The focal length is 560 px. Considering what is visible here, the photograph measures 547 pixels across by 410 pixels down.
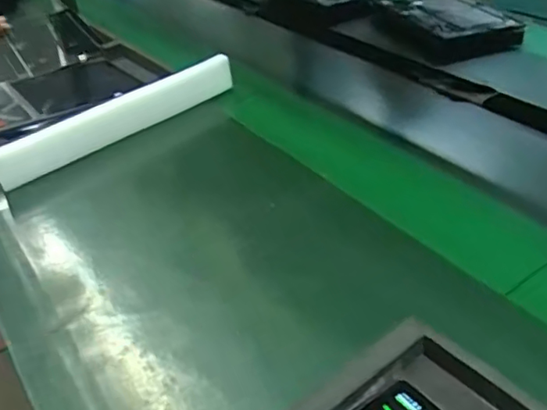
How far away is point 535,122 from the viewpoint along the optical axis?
814 millimetres

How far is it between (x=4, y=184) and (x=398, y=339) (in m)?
0.53

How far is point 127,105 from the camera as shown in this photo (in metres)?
0.79

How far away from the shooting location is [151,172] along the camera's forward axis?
2.478ft

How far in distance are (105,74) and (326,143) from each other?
0.41 m

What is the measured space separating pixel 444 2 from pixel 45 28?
854 millimetres

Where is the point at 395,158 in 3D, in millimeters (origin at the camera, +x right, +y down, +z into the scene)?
(178, -67, 826)

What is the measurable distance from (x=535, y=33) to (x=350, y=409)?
0.83 m

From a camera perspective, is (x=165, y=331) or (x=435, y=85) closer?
(x=165, y=331)

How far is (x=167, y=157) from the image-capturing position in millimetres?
789

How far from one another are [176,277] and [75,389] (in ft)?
0.50

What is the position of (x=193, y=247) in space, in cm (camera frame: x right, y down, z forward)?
(-8.9, 4.8, 62.2)

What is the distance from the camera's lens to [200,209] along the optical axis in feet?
2.21

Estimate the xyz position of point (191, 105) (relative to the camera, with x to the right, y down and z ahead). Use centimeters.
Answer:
(-12.7, -15.4, 85.6)

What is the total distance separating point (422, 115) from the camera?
1160 millimetres

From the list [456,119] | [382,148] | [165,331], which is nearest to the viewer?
[165,331]

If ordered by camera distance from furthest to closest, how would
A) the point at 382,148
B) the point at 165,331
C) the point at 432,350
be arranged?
the point at 382,148
the point at 165,331
the point at 432,350

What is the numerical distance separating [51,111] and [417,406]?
2.116ft

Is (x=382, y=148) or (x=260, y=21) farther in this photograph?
(x=260, y=21)

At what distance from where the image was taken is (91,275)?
1.948ft

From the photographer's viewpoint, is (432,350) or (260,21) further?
(260,21)

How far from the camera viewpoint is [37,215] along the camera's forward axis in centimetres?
70.1

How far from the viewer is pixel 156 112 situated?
2.688ft
